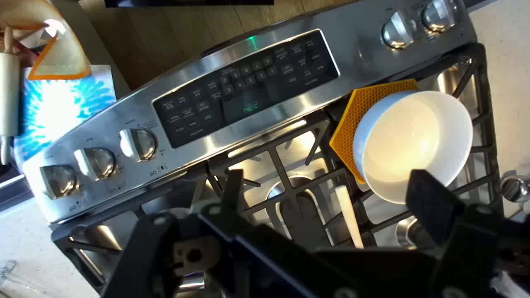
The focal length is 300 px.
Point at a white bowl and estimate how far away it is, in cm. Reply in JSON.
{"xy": [414, 140], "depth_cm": 53.8}
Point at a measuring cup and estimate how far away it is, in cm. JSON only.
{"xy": [515, 188], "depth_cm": 62.9}
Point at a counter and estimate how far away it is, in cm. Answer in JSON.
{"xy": [507, 82], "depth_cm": 55.4}
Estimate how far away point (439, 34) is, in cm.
49.4
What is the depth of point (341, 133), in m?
0.498
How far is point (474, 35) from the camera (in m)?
0.501
